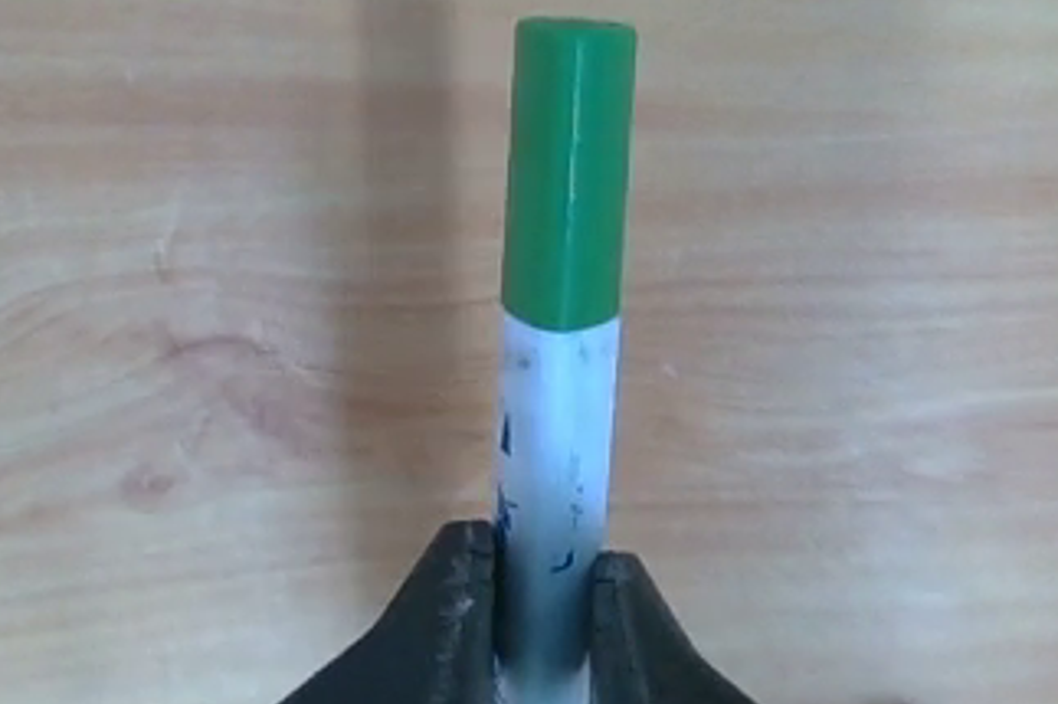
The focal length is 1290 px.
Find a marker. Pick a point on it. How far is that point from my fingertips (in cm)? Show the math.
Where the fingertips would meet: pixel (544, 567), depth ≈ 14.9 cm
Marker: pixel (571, 103), depth ≈ 12.4 cm
Ahead = object depth − fingertip depth = 12.4 − 14.9 = -2.5 cm
Right of the fingertips ≈ 0.3 cm
Down from the fingertips ≈ -4.8 cm
Distance = √(ahead² + right² + down²) = √((-2.5)² + 0.3² + (-4.8)²) = 5.4 cm
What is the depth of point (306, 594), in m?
0.189
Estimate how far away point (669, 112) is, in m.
0.176
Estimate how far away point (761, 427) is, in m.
0.189
